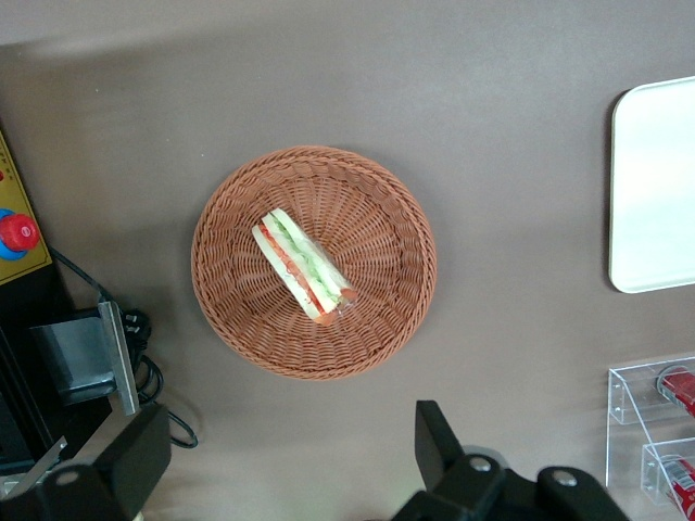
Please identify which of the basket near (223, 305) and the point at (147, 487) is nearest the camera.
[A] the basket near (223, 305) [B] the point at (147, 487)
B
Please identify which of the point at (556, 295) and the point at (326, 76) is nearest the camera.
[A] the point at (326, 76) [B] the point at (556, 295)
A
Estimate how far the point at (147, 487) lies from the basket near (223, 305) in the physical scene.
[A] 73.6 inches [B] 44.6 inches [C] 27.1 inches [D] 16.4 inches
D
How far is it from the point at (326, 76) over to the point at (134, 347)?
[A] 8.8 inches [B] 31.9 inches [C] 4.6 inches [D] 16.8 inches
D
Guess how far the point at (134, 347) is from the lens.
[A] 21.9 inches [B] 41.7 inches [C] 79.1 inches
A
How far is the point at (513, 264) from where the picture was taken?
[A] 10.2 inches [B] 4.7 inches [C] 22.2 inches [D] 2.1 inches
C
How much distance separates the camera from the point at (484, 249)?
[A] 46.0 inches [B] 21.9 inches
B
